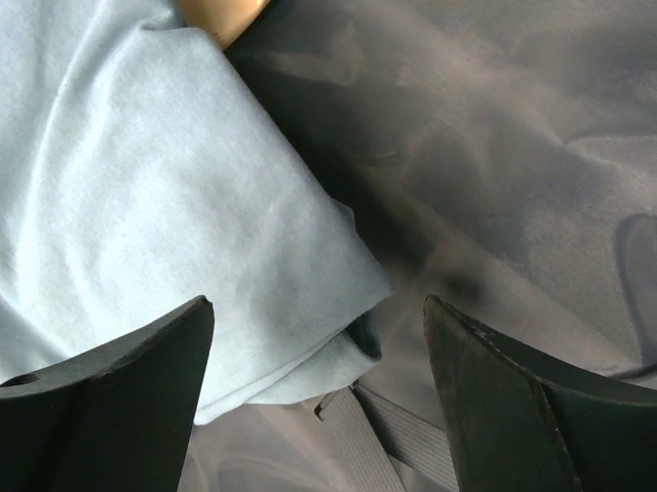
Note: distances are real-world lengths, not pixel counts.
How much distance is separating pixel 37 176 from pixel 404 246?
0.183 meters

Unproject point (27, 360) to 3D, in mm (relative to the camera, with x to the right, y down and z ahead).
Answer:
(-176, 65, 232)

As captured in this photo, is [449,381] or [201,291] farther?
[201,291]

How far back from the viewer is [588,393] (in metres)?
0.066

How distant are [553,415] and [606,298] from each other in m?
0.148

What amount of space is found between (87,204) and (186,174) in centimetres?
5.4

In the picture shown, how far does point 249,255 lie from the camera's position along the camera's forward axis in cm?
16.7

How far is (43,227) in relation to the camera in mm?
193

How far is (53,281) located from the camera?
0.203m

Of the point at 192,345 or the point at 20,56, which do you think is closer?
the point at 192,345

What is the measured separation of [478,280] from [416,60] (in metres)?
0.121

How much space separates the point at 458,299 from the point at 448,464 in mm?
81

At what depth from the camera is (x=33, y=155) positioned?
195mm

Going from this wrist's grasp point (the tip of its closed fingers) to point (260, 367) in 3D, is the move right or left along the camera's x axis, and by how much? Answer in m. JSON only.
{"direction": "left", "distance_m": 0.026}

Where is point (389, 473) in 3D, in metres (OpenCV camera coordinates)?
(0.033, 0.119, 0.213)

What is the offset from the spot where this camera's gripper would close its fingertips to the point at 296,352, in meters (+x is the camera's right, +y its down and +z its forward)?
(-0.010, 0.022, 0.017)

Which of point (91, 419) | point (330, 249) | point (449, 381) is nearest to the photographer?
point (91, 419)

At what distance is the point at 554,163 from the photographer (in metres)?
0.195

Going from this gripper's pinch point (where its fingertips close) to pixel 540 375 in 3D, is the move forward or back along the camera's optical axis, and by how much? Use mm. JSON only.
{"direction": "back", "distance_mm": 71}

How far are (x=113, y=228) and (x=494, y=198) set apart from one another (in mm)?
184

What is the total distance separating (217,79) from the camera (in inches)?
6.40

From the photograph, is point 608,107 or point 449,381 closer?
point 449,381

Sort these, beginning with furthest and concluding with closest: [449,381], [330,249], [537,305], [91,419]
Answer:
[537,305]
[330,249]
[449,381]
[91,419]

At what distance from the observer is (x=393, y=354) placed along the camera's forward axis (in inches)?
8.44

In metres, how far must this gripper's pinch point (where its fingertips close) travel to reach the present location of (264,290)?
0.029

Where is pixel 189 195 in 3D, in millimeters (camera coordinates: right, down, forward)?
(-59, -23, 170)

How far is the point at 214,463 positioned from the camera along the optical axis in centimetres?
26.6
